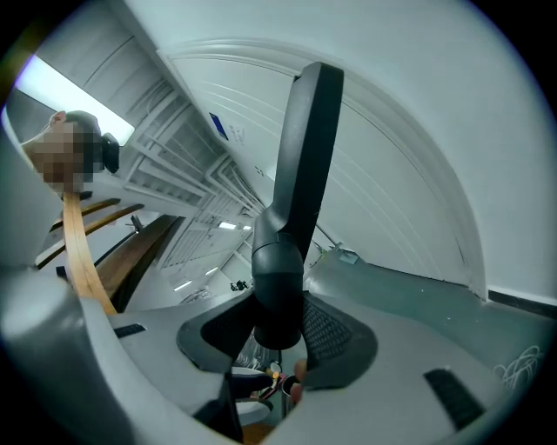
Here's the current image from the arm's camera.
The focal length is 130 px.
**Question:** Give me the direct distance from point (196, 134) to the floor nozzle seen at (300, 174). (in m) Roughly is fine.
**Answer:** 2.18 meters.

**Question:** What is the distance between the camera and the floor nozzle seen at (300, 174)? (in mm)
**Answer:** 94 millimeters.

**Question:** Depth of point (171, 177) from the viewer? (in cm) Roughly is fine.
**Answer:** 139 centimeters.

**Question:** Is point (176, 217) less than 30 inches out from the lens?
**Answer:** Nope.

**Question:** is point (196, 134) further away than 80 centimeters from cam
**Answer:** Yep.

